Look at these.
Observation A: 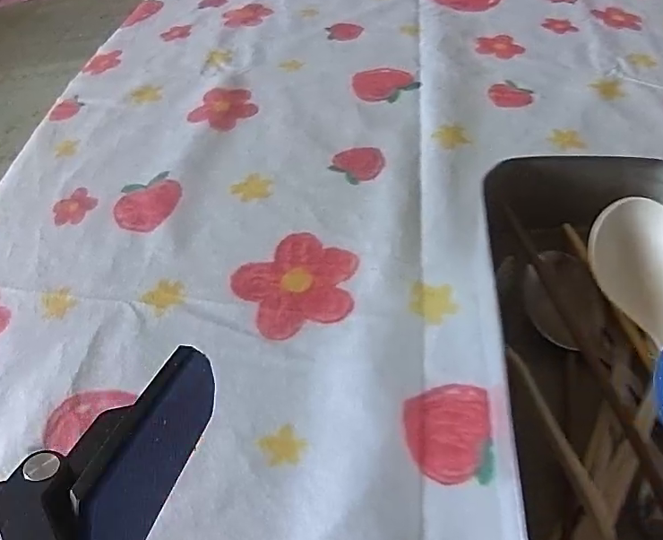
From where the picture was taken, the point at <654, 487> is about 192 mm away.
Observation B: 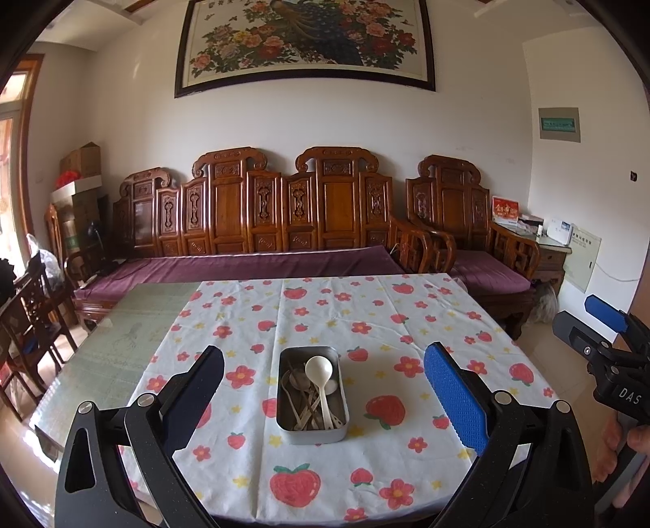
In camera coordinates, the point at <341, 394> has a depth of 469 mm.
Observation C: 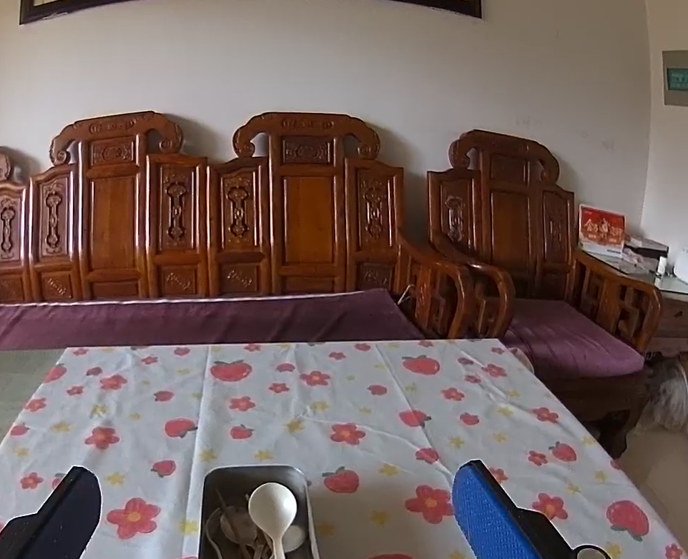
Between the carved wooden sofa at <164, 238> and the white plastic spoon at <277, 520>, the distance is 1247 mm.
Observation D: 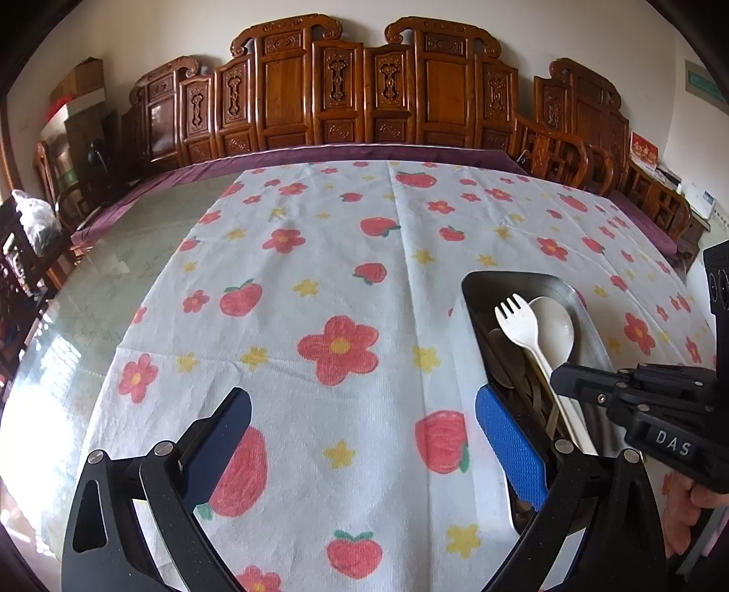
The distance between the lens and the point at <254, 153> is 1034 mm.
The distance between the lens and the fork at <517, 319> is 176 mm.
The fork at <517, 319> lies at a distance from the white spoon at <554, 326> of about 60 mm.
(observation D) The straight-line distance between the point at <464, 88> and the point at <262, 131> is 922 mm.
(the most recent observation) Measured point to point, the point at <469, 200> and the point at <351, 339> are 342 mm apart.
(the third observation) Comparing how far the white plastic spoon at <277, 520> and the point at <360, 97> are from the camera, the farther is the point at <360, 97>.
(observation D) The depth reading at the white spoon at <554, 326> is 200 mm.
